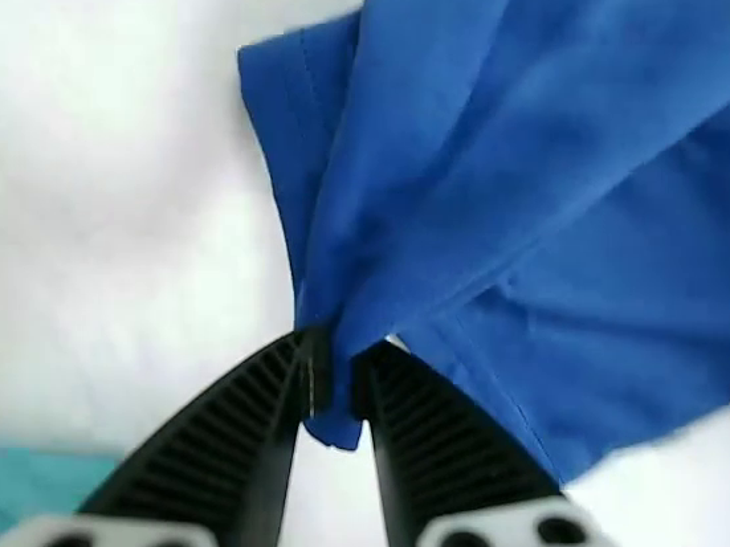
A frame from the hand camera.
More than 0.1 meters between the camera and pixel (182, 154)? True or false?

True

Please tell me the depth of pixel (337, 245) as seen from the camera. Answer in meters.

0.139 meters, roughly.

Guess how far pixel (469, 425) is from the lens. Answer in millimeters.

Roughly 99 millimeters.

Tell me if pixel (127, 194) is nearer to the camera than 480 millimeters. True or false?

True

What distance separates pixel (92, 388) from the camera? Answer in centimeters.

Pixel (92, 388) sits about 22.3 centimeters away.

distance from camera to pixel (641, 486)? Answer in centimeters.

23.7 centimeters.

